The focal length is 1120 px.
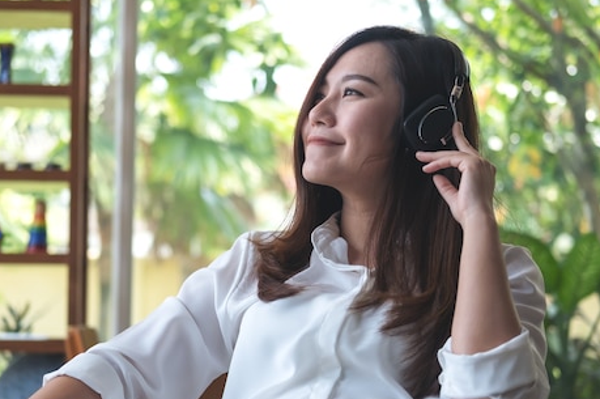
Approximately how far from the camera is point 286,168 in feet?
15.6

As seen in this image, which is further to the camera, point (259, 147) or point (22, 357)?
point (259, 147)

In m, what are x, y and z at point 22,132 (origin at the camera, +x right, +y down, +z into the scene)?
(-1.07, -0.26, 4.35)

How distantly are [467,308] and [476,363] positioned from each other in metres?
0.08

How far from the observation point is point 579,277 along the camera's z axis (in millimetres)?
4288

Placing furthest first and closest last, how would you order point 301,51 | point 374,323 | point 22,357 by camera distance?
1. point 301,51
2. point 22,357
3. point 374,323

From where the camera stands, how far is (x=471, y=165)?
1590 millimetres

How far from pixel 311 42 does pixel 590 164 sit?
47.7 inches

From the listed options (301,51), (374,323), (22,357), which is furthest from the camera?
(301,51)

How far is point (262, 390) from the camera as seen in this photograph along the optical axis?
158 centimetres

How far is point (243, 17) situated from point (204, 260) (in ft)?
3.29

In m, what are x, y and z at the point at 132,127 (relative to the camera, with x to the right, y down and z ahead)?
(-0.63, -0.27, 4.20)

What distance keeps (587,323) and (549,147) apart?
0.72 m

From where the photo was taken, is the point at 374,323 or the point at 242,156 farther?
the point at 242,156

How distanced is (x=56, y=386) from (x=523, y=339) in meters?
0.60

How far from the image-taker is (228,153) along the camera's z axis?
474 centimetres

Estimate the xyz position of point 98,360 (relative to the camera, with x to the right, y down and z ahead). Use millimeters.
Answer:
(-273, 218, 1519)

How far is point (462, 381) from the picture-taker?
4.58 ft

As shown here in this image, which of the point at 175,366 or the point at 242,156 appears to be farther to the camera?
the point at 242,156

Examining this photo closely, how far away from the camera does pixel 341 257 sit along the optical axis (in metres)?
1.73

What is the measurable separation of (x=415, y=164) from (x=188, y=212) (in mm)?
2887

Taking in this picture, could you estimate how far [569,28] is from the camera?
4516 mm

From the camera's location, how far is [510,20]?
4.53 m
